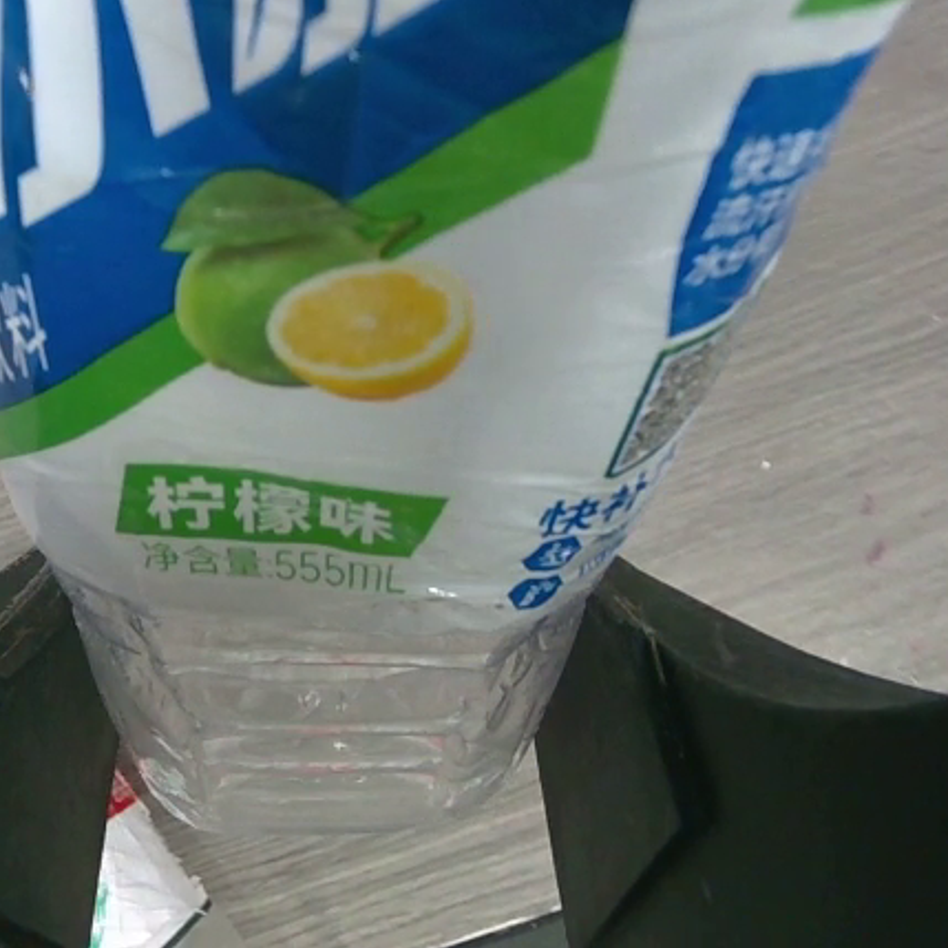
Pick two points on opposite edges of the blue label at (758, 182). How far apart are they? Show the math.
True span ≈ 1.9 cm
Edge pixels: (691, 329), (812, 66)
Apparent span = √((812 - 691)² + (329 - 66)²) = 289 px
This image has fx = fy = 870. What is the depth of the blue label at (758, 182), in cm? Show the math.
Distance from the camera = focal length · true span / apparent span = 870 · 1.9 / 289 = 5.7 cm
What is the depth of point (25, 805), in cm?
9.3
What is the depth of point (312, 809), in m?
0.124
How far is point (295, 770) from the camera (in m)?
0.117
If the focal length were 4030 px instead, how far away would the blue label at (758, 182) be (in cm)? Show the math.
Distance from the camera = focal length · true span / apparent span = 4030 · 1.9 / 289 = 26.5 cm
